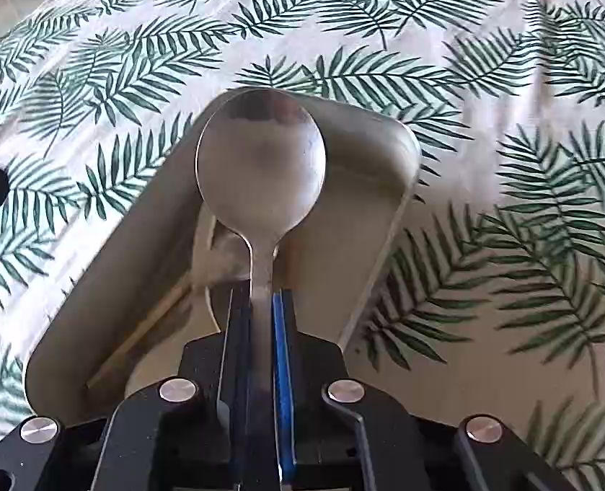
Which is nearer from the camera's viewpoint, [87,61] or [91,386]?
[91,386]

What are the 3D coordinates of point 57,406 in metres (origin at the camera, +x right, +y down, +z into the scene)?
(-0.112, 0.079, 0.177)

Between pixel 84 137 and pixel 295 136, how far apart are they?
248 mm

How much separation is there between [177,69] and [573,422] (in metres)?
0.376

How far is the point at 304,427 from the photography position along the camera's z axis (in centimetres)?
7.9

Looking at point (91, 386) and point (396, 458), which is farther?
point (91, 386)

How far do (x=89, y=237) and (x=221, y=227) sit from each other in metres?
0.097

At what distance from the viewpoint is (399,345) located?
216 mm

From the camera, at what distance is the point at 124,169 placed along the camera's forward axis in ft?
0.959

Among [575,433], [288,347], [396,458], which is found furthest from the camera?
[575,433]

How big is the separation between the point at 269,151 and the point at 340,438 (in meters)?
0.094

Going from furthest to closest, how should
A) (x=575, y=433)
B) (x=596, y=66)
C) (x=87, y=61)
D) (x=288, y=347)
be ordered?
1. (x=87, y=61)
2. (x=596, y=66)
3. (x=575, y=433)
4. (x=288, y=347)

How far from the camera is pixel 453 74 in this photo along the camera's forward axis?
31.0 centimetres

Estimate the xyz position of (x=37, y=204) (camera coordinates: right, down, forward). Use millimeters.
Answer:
(-193, -26, 284)

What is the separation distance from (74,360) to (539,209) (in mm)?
274

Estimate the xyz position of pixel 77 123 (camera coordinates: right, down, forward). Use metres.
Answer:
(-0.187, -0.099, 0.326)

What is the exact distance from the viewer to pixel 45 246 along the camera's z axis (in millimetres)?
265

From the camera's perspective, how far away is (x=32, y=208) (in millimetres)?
283

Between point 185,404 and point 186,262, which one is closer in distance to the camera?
point 185,404

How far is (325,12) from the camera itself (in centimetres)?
36.9

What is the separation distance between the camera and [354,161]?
255 millimetres

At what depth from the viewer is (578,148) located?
26.5 cm

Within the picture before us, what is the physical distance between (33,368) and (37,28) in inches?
18.73
